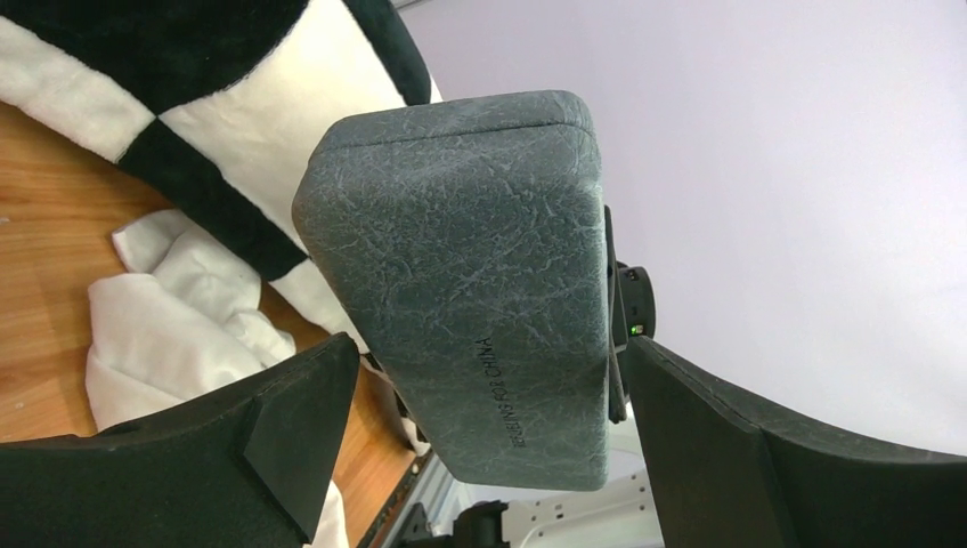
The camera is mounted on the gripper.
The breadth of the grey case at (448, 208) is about 2.5 inches.
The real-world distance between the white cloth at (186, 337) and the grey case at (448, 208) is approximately 10.8 inches.
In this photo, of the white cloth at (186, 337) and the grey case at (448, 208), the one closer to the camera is the grey case.
